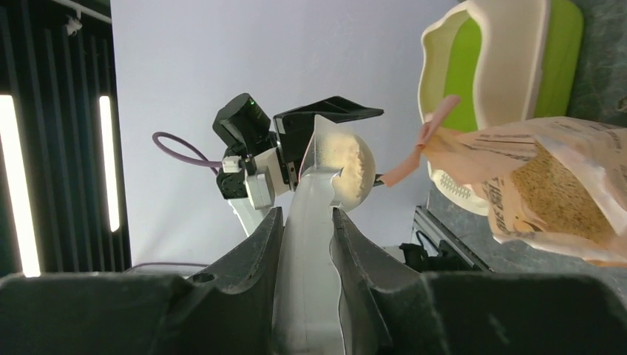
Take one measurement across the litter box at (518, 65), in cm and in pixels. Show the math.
Actual size ~ 26.8 cm
Opposite edges: (423, 65), (576, 65)
Size in pixels = 576 - 423 = 153 px
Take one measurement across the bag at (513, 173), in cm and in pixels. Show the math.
Actual size ~ 13.7 cm
Opposite edges: (499, 242), (525, 120)
Size in pixels = sqrt((525 - 499)**2 + (242 - 120)**2) = 125 px
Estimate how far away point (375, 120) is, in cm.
95.2
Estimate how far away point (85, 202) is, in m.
2.40
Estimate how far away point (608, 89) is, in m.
0.40
